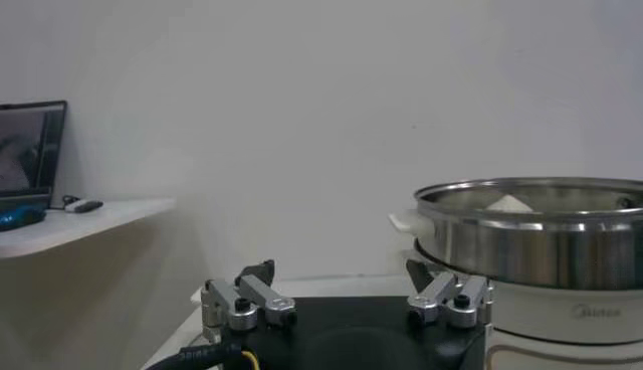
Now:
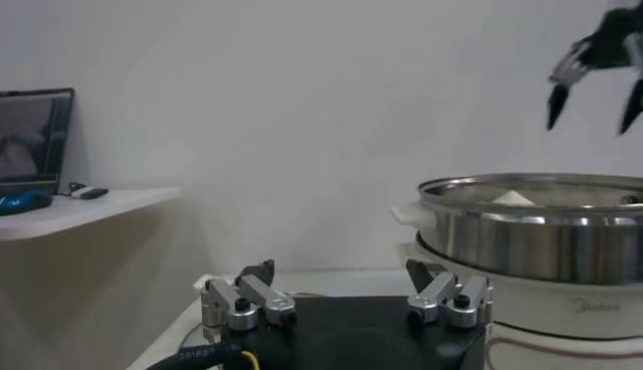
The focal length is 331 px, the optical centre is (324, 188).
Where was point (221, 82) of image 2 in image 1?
[215, 92]
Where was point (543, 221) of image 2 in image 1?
[540, 228]
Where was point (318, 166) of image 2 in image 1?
[315, 173]
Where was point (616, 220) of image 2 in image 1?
[612, 226]
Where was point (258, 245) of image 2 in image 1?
[256, 254]
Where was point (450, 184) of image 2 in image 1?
[447, 190]
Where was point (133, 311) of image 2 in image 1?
[130, 324]
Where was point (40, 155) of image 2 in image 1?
[32, 168]
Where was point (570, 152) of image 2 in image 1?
[564, 154]
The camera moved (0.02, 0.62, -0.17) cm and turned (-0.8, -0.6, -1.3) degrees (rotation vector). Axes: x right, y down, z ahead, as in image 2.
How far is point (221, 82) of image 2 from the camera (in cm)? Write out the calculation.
Match in image 1: (215, 92)
Lens distortion: small
With the camera's turn undone = (215, 92) rotated by (0.8, 0.6, 1.3) degrees = (221, 85)
Disparity in y = 85 − 82 = 3 px, too small to triangulate
Estimated depth ≈ 71.8 cm
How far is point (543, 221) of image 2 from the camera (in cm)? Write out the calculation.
Match in image 1: (540, 228)
Lens distortion: small
With the camera's turn undone = (540, 228) rotated by (0.8, 0.6, 1.3) degrees = (544, 229)
Disparity in y = 229 − 221 = 8 px, too small to triangulate
Estimated depth ≈ 30.2 cm
